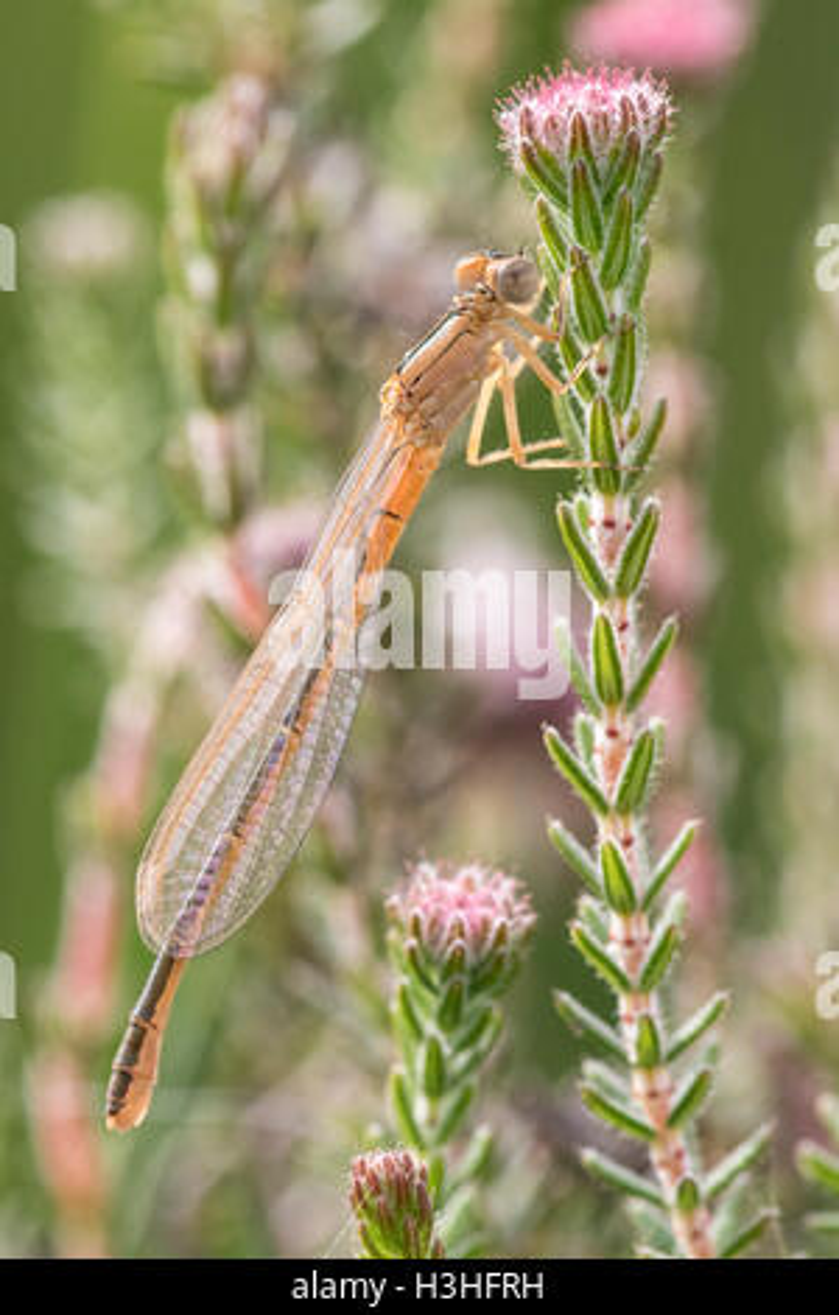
Input: What's the depth to the clustered pink florets at (591,104)? Round it. Tell me briefly.
Output: The camera is 8 cm from the clustered pink florets at (591,104).
Input: Give the true size of the orange damselfly at (317,698) along its longest axis. Round it. Tell me briefly.
Output: Approximately 4 cm.
Input: Which is nearer to us in this shot, the green leaf at (583,555) or the orange damselfly at (317,698)? Tell me briefly.
Output: Pretty sure it's the green leaf.
